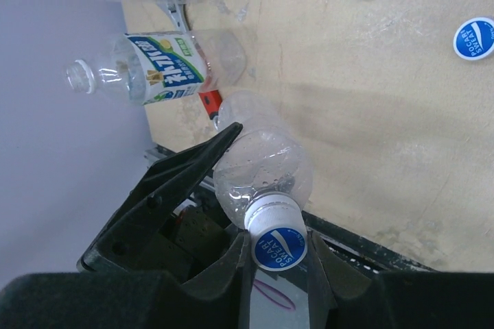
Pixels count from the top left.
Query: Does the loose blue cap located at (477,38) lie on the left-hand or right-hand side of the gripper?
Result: right
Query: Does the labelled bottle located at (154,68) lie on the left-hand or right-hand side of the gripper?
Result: left
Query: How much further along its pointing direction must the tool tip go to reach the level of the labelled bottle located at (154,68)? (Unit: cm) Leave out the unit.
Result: 20.6
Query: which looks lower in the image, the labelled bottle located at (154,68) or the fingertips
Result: The fingertips
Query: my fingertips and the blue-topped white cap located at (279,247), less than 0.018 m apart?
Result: Yes
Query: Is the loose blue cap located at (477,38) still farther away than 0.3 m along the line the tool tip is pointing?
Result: No
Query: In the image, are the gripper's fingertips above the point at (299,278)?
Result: Yes
